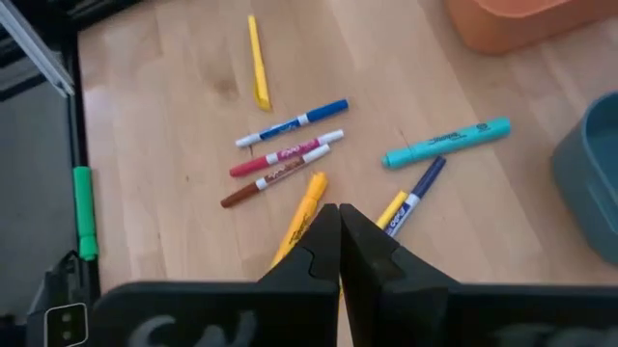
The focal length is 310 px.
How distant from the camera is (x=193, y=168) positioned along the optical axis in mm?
381

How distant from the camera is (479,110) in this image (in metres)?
0.317

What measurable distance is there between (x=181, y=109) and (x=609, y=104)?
0.431m

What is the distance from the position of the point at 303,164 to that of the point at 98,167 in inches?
11.34

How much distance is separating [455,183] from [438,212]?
0.033 m

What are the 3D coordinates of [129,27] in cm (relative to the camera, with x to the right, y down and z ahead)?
(-26.6, -21.9, 46.5)

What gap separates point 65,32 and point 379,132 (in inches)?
19.84

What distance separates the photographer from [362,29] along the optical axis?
1.214 feet

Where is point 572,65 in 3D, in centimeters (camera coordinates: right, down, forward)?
(26.1, -10.6, 30.6)

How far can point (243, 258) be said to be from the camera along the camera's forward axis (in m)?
0.339

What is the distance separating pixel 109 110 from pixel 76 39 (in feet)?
0.520

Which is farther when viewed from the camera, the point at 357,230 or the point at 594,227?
the point at 594,227

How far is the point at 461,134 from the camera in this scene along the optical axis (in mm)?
300

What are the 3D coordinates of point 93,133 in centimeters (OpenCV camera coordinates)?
(-30.0, -5.5, 43.5)

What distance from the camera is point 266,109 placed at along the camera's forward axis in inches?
14.65

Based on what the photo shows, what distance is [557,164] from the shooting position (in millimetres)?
270

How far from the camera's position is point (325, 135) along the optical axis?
0.341m

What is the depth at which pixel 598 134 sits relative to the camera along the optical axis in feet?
0.913

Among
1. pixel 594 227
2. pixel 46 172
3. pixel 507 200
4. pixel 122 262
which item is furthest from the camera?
pixel 46 172

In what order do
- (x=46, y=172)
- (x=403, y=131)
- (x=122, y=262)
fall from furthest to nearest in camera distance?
(x=46, y=172) > (x=122, y=262) > (x=403, y=131)

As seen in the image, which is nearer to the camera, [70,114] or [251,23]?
[251,23]

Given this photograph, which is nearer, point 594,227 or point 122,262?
point 594,227

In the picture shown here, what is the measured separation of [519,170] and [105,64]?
551 mm
